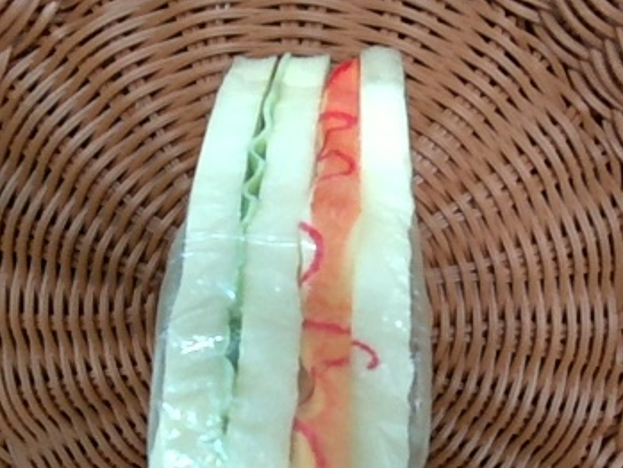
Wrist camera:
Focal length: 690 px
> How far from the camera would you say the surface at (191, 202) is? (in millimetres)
151 mm
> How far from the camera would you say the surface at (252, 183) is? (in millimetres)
151 mm
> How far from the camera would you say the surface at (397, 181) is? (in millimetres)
152 mm
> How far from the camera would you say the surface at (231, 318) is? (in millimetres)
135 mm
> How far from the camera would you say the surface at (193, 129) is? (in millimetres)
214 mm
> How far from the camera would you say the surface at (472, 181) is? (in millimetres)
208 mm
